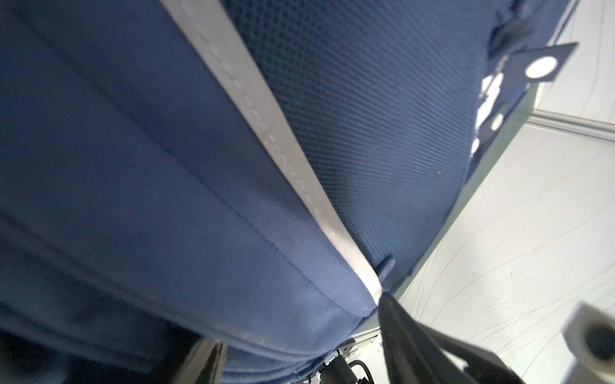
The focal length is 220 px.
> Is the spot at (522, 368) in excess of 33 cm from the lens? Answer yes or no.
Yes.
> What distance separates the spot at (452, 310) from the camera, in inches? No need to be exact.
24 in.
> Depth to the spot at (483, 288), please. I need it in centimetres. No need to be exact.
58 cm.
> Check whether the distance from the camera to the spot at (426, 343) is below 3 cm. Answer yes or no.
No.
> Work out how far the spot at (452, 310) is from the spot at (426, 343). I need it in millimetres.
723 mm.
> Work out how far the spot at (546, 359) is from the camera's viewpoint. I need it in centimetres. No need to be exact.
49 cm.
